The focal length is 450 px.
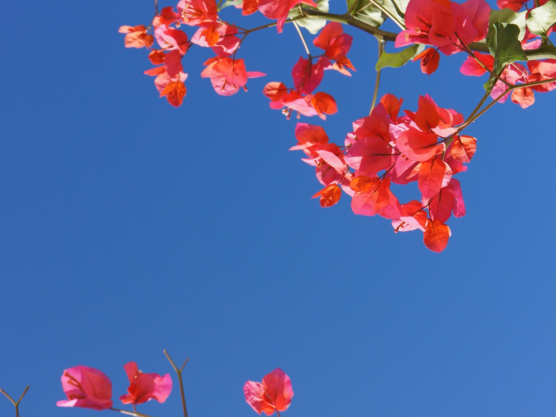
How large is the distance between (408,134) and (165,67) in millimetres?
591

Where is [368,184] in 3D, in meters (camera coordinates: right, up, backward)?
(0.11, 0.03, -0.57)

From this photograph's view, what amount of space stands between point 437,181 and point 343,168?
8.0 inches

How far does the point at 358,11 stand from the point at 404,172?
0.98ft

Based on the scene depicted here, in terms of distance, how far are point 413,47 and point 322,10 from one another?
0.24 metres

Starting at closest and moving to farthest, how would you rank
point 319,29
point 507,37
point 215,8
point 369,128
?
point 507,37, point 369,128, point 215,8, point 319,29

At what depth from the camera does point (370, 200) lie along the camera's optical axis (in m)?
0.57

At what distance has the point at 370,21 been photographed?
70cm

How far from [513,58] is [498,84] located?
32 cm

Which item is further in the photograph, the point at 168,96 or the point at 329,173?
the point at 168,96

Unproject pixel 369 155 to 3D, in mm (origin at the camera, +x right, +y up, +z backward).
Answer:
(108, 63, -528)

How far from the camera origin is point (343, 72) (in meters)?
0.89

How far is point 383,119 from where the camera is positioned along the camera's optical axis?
53 centimetres

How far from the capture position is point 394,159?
54 cm

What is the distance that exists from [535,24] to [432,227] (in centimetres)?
26

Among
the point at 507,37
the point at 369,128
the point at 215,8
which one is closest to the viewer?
the point at 507,37

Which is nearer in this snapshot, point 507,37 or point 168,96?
point 507,37

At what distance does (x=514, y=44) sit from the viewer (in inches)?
17.5

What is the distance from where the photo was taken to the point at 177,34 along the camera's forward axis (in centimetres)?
82

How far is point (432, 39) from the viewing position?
0.49 metres

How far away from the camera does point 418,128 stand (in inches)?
19.3

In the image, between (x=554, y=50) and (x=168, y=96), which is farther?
(x=168, y=96)

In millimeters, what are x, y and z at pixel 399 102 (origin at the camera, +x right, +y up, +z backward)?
(184, 161, -677)
